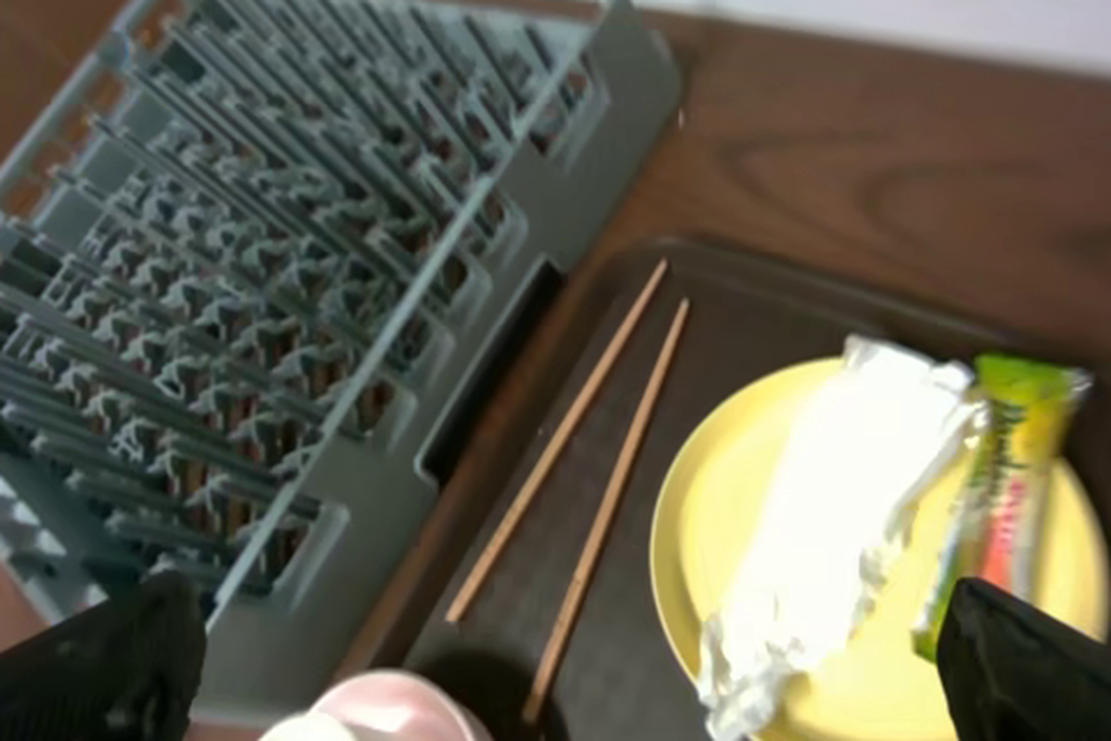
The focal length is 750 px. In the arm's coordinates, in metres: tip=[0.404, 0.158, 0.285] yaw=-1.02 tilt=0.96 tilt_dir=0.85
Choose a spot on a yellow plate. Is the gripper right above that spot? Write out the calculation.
Yellow plate: pixel (858, 730)
Spot straight below the gripper: (812, 716)
Offset right in the picture ≈ 0.019 m
Offset up in the picture ≈ -0.006 m
Picture right, in the arm's axes = (cos(yaw), sin(yaw)) = (cos(-1.02), sin(-1.02)) = (0.523, -0.852)
Picture up, in the arm's axes = (-sin(yaw), cos(yaw)) = (0.852, 0.523)
Move = offset right × picture right + offset up × picture up = 0.019 × (0.523, -0.852) + (-0.006) × (0.852, 0.523) = (0.005, -0.019) m
Target = tip + move = (0.404, 0.158) + (0.005, -0.019) = (0.409, 0.139) m
Distance to move = √(0.005² + (-0.019)²) = 0.01965 m
Lined up (within 0.02 m)? 0.01965 < 0.02, so yes
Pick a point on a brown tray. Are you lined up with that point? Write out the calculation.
Brown tray: pixel (777, 315)
Spot straight below the gripper: (812, 716)
Offset right in the picture ≈ 0.009 m (measured parallel to the ground, though from here the point appears left of the landing spot)
Offset up in the picture ≈ 0.201 m
Picture right, in the arm's axes = (cos(yaw), sin(yaw)) = (cos(-1.02), sin(-1.02)) = (0.523, -0.852)
Picture up, in the arm's axes = (-sin(yaw), cos(yaw)) = (0.852, 0.523)
Move = offset right × picture right + offset up × picture up = 0.009 × (0.523, -0.852) + 0.201 × (0.852, 0.523) = (0.176, 0.097) m
Target = tip + move = (0.404, 0.158) + (0.176, 0.097) = (0.580, 0.255) m
Distance to move = √(0.176² + 0.097²) = 0.201 m
Lined up (within 0.02 m)? 0.201 ≥ 0.02, so no
